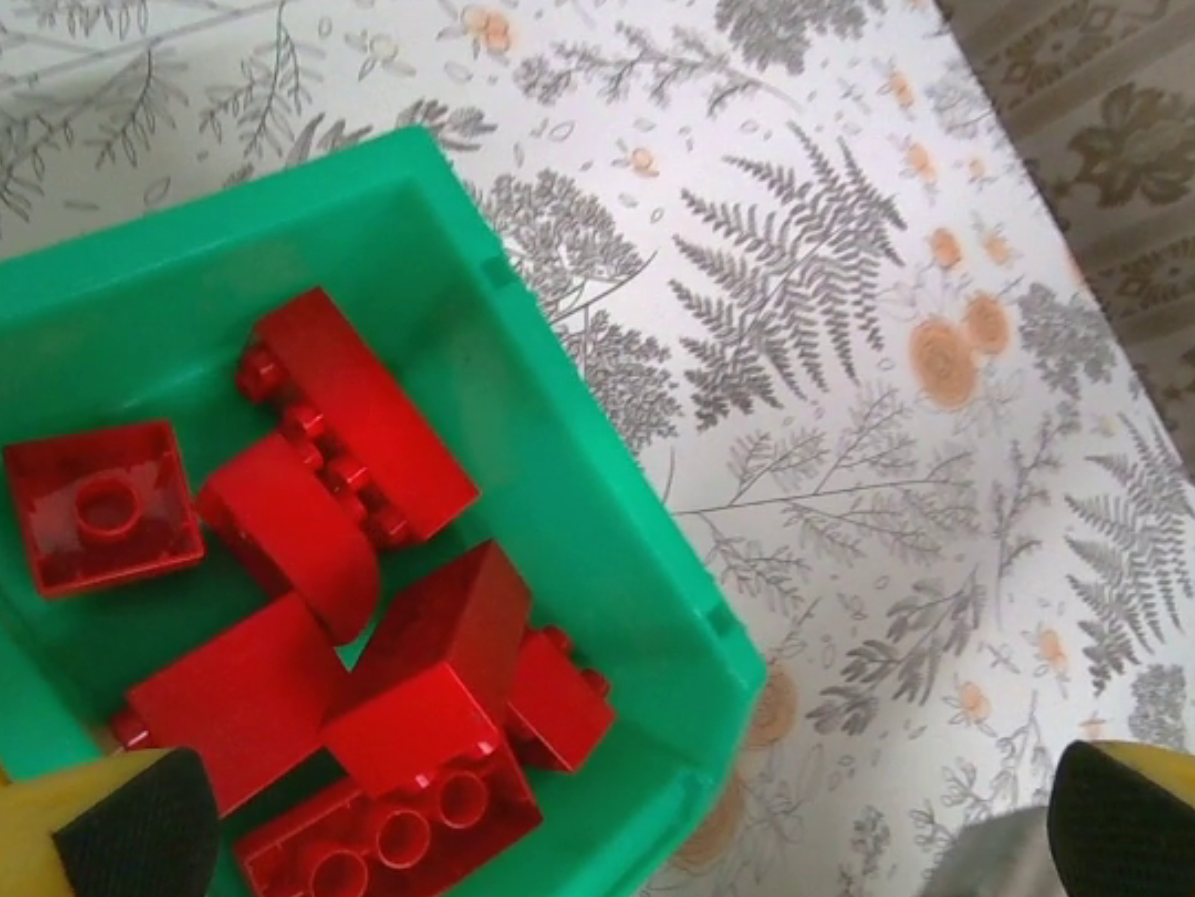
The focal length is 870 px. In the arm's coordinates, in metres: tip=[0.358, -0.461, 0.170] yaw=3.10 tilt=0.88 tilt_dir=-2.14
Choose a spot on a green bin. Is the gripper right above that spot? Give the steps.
Green bin: pixel (120, 313)
Where the gripper would land: (385, 757)
Gap right in the image: about -0.057 m
Gap up in the image: about 0.078 m
Image right, in the arm's axes = (cos(yaw), sin(yaw)) = (cos(3.10), sin(3.10)) = (-0.999, 0.042)
Image up, in the arm's axes = (-sin(yaw), cos(yaw)) = (-0.042, -0.999)
Move = gap right * image right + gap up * image up = -0.057 * (-0.999, 0.042) + 0.078 * (-0.042, -0.999) = (0.054, -0.080) m
Goal = tip + move = (0.358, -0.461) + (0.054, -0.080) = (0.412, -0.541) m
Length of the move = sqrt(0.054^2 + (-0.080)^2) = 0.097 m
Lined up (within 0.02 m)? 0.097 >= 0.02, so no
